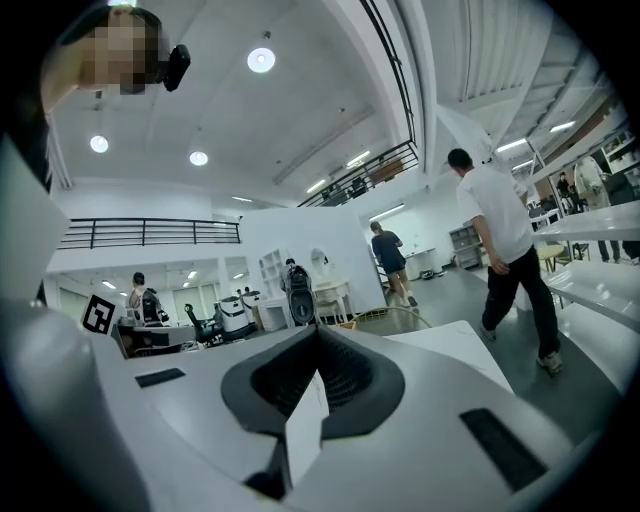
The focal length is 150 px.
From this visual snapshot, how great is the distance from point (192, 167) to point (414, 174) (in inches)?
280.65

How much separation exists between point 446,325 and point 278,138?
6.39m

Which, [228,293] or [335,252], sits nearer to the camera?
[335,252]

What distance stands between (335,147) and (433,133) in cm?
509.0

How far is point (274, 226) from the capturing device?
12.769ft

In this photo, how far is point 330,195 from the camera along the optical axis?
5.26m

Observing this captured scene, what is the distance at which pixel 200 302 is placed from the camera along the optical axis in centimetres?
517.4

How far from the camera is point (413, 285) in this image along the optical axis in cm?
359.8

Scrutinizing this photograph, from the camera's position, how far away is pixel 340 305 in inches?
97.61

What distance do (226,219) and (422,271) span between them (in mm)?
7208

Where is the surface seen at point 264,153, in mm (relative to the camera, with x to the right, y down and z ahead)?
(-2174, -3855, 5022)

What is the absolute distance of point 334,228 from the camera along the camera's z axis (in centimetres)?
303.8

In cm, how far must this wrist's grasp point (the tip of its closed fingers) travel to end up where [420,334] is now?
51.4

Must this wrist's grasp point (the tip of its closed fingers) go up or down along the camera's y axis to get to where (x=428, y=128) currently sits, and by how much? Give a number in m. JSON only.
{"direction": "up", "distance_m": 1.989}

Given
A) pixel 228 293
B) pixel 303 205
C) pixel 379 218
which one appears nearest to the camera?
pixel 228 293

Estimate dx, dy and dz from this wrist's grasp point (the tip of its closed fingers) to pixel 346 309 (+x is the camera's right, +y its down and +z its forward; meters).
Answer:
(0.497, 1.022, 2.629)

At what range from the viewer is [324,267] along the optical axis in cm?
311.6

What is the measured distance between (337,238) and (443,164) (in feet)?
10.17

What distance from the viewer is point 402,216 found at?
448.9cm

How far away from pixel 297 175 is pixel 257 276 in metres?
5.25

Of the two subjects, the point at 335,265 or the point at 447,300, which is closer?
the point at 447,300

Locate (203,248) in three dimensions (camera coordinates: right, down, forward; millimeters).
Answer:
(-3644, -138, 4001)

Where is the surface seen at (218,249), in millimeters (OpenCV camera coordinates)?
(-3293, -111, 4320)

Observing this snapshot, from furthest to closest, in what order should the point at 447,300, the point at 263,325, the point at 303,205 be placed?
1. the point at 303,205
2. the point at 263,325
3. the point at 447,300

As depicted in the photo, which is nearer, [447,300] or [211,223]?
[447,300]

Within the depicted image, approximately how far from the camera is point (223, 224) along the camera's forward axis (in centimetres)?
489.9

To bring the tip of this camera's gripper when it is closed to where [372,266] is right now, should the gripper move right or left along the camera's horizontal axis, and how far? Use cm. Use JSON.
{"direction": "right", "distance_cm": 94.3}
